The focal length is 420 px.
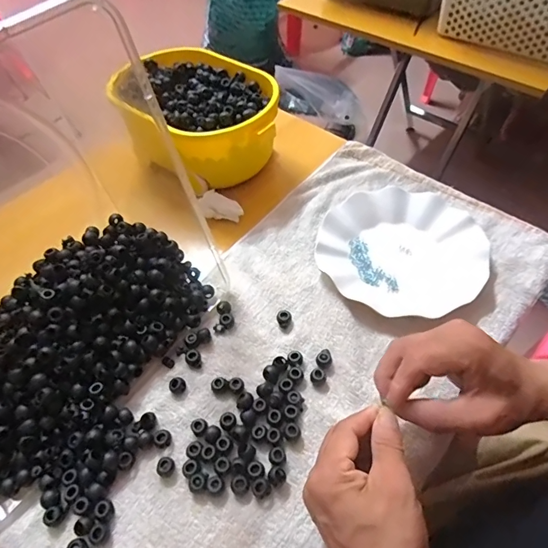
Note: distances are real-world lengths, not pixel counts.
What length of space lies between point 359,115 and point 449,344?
52.15 inches

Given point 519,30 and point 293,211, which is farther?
point 519,30

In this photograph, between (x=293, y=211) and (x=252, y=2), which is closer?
(x=293, y=211)

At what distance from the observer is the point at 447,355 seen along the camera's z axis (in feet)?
1.001

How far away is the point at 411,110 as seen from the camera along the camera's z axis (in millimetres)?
1395

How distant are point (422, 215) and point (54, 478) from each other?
1.534 feet

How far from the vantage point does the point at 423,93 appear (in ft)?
4.344

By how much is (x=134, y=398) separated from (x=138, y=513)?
10.1 centimetres

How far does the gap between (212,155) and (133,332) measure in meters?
0.233

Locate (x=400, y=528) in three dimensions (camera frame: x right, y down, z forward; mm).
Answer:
(79, 159, 265)

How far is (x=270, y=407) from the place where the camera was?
0.385 m

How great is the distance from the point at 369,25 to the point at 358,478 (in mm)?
919

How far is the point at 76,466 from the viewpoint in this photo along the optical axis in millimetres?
360

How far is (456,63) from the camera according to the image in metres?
0.864

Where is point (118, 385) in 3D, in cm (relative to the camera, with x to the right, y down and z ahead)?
(-14.5, 10.4, 39.5)

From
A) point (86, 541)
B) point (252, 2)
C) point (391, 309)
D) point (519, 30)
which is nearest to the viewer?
point (86, 541)

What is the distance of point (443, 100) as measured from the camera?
1.315 m

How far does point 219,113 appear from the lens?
526 millimetres

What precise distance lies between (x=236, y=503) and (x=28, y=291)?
0.910ft

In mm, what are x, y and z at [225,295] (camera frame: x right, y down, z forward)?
(-53, 24, 465)

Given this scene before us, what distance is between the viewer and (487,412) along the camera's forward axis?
0.980 feet

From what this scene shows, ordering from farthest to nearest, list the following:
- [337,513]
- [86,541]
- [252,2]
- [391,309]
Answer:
[252,2], [391,309], [86,541], [337,513]

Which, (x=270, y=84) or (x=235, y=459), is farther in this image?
(x=270, y=84)
